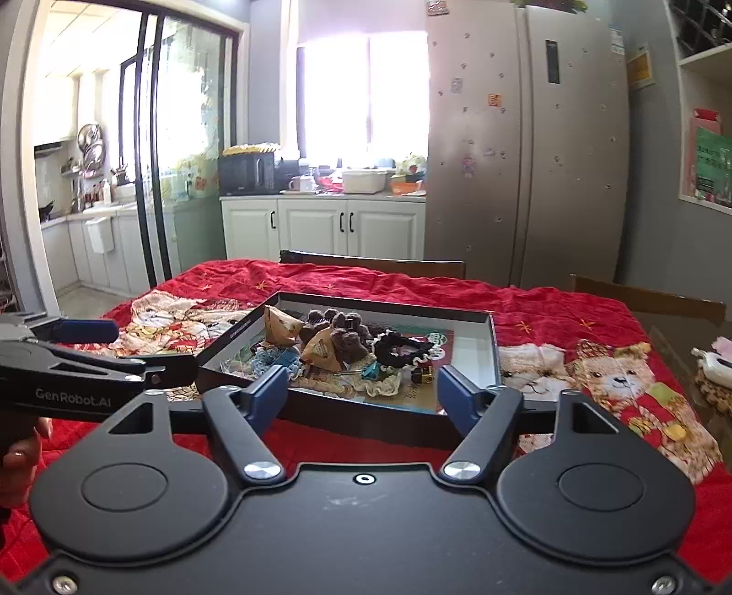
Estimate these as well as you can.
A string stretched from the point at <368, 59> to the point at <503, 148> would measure one hundred thirty-four centimetres.
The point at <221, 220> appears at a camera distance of two hundred twenty-eight centimetres.
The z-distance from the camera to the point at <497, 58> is one hundred nine centimetres.
